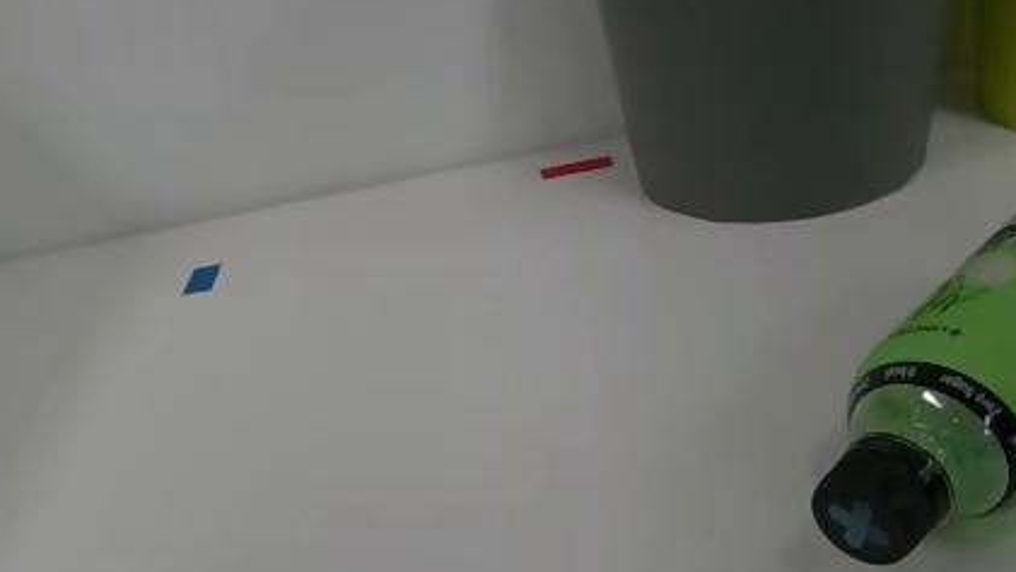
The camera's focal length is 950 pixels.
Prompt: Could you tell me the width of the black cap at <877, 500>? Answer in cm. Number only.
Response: 3.4

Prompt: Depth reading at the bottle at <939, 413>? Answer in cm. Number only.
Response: 26.6

